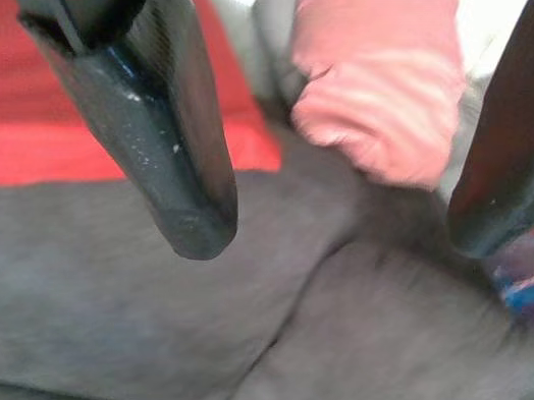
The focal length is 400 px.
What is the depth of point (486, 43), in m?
0.727
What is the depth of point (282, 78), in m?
0.675
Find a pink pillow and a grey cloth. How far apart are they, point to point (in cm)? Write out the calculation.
Pink pillow: pixel (378, 58), depth: about 56.4 cm
Grey cloth: pixel (396, 357), depth: about 41.8 cm
Difference in the image plane: about 38.2 cm
Depth difference = 56.4 - 41.8 = 14.6 cm
Total distance = sqrt(difference in the image plane^2 + depth difference^2) = sqrt(38.2^2 + 14.6^2) = 40.9 cm
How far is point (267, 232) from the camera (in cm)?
46.7
